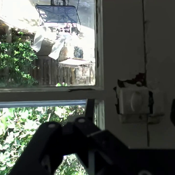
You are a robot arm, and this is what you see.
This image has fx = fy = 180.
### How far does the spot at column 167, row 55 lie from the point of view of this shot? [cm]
Roughly 20.4 cm

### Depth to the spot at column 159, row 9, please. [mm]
Roughly 204 mm

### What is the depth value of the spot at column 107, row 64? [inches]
Roughly 7.8 in

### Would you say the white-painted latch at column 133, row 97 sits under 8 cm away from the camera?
No

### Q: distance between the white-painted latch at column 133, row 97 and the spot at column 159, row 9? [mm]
Roughly 110 mm

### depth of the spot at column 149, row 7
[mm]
Roughly 203 mm

